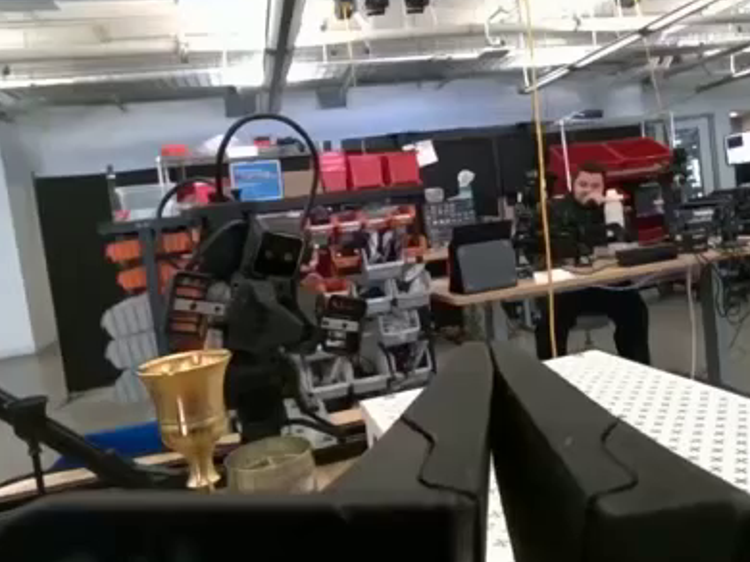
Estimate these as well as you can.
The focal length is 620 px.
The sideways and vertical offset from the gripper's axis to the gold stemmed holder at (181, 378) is 9 cm left and 6 cm down.
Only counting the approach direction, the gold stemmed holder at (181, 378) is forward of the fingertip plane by 9 cm.
